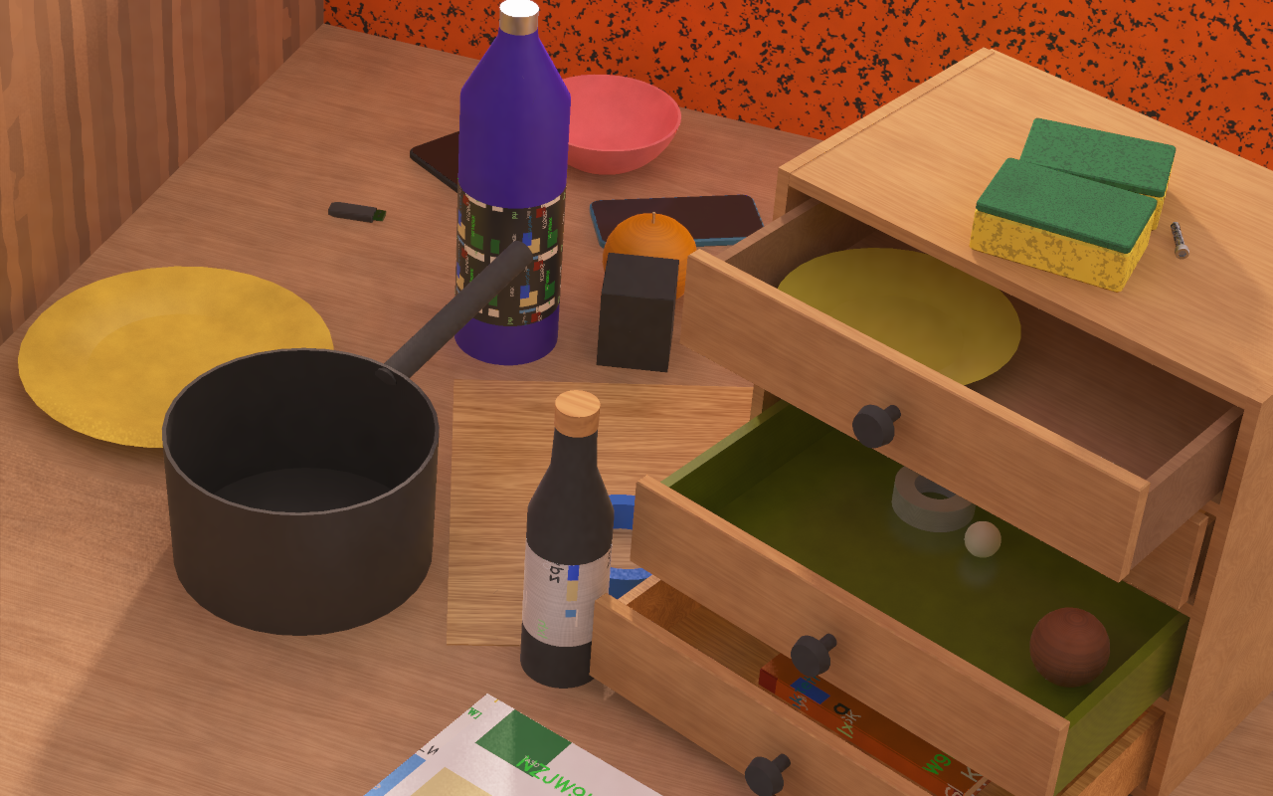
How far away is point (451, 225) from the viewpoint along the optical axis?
7.439ft

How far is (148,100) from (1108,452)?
3.283 ft

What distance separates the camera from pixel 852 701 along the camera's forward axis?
1757 mm

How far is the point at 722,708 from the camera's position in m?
1.70

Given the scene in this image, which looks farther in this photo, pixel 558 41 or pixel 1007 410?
pixel 558 41

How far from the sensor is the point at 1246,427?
1.54 meters

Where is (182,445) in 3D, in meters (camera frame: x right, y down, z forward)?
(-0.338, 0.035, 1.870)

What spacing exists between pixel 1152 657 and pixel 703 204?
0.81 meters

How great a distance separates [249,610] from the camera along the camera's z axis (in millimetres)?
1809

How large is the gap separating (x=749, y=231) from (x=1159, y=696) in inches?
28.85

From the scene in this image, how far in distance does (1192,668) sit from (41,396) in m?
0.93

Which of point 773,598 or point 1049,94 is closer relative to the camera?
point 773,598

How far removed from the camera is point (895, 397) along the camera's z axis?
1.57 m

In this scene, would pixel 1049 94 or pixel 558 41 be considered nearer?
pixel 1049 94

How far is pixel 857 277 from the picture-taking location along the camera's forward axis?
173.6 centimetres

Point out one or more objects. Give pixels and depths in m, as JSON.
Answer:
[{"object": "plate", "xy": [153, 344], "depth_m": 2.085}]

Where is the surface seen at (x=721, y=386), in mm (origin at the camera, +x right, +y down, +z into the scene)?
(71, -10, 2094)

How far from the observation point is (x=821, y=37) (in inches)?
93.30
